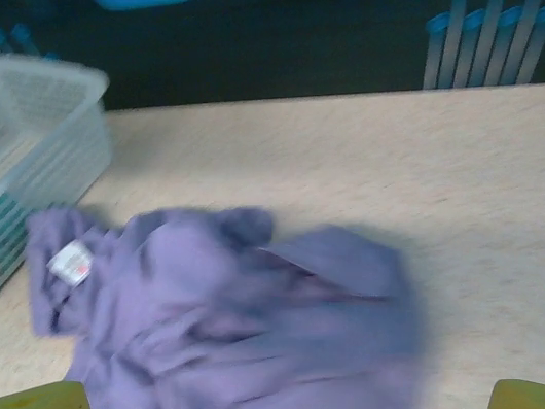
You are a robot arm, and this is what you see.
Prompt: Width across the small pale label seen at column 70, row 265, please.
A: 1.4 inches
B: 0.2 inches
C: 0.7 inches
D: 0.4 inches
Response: A: 1.4 inches

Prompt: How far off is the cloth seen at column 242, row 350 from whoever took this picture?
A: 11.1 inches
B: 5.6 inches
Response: A: 11.1 inches

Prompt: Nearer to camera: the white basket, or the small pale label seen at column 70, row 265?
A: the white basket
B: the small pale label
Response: B: the small pale label

